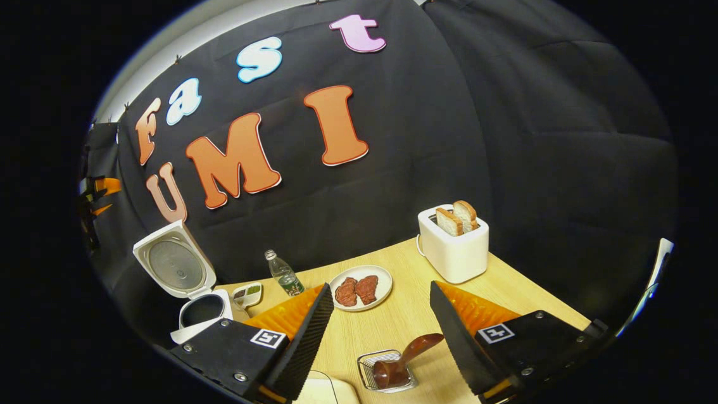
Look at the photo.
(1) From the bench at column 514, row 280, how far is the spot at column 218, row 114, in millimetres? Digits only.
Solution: 1101
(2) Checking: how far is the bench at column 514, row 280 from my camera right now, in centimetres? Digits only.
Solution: 35
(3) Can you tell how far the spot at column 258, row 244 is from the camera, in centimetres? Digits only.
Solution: 74
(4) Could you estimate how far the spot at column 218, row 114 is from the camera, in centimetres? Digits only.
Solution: 55
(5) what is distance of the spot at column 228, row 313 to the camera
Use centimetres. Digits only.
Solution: 35
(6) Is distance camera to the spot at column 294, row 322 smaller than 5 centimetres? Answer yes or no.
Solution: no
